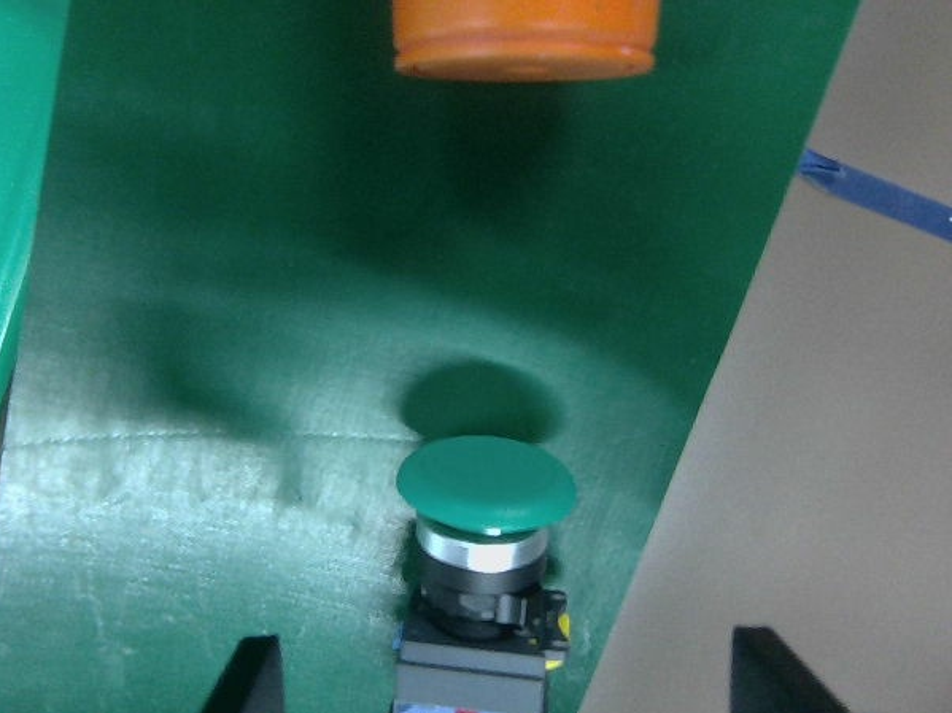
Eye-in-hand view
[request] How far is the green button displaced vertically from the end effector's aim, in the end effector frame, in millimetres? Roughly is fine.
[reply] 36 up
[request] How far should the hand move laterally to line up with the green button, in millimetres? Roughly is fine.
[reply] 4 left
